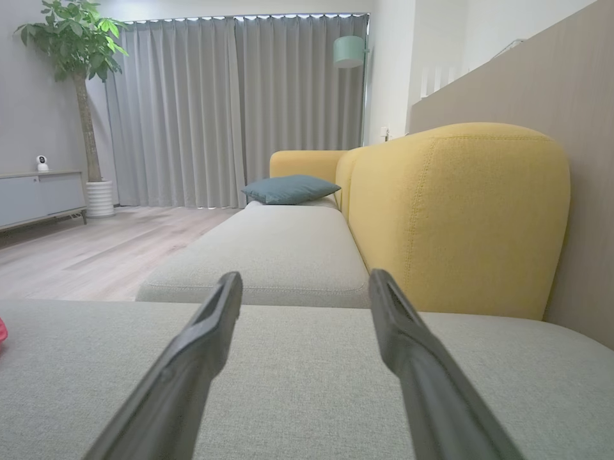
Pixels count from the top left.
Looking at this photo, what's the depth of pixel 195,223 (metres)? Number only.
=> 3.00
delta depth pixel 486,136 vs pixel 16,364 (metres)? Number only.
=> 0.24
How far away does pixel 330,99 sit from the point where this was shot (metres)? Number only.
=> 3.67
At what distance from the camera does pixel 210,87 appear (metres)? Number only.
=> 3.67
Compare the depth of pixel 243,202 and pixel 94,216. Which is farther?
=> pixel 243,202
